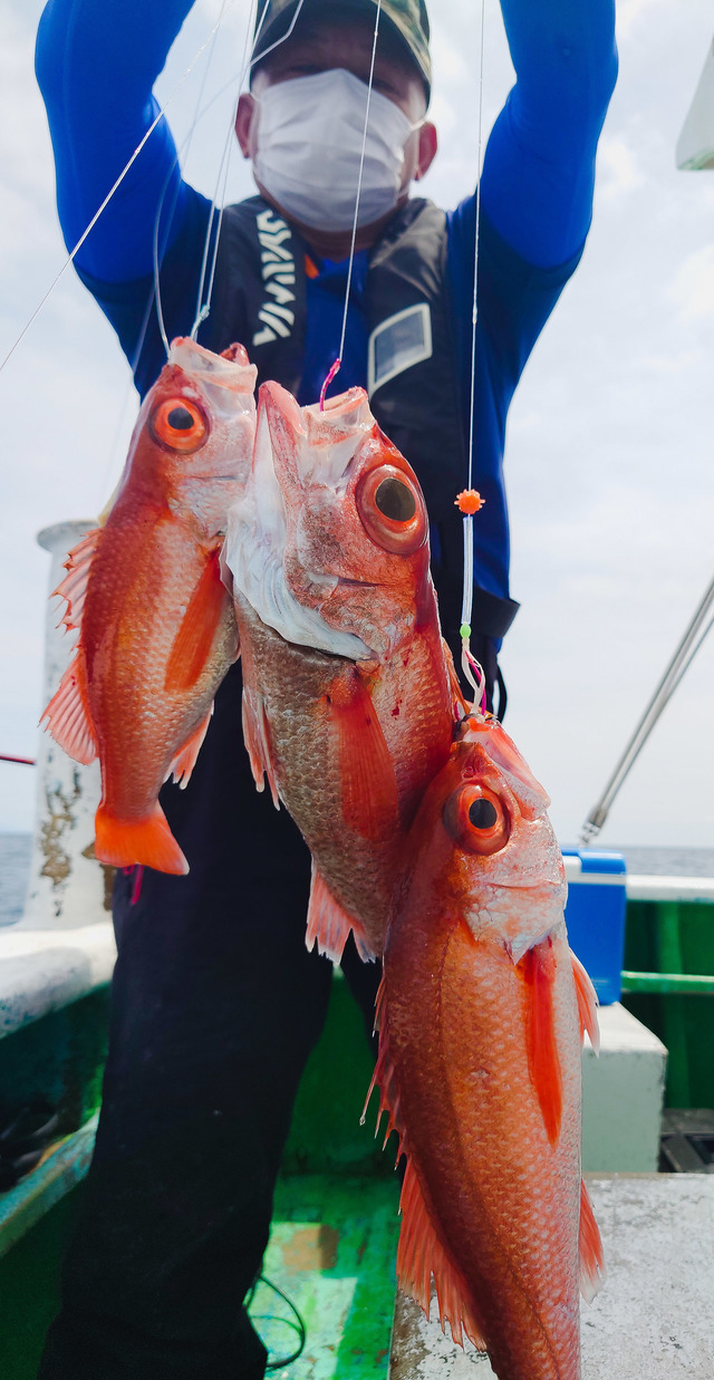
As for the fish pectoral fin seen at x=543, y=1034 and the black fishing vest, the farther away is the black fishing vest.
The white face mask measures 16.9 cm across.
Based on the photo, the length of the fish pectoral fin seen at x=543, y=1034 is estimated at 11.6 cm.
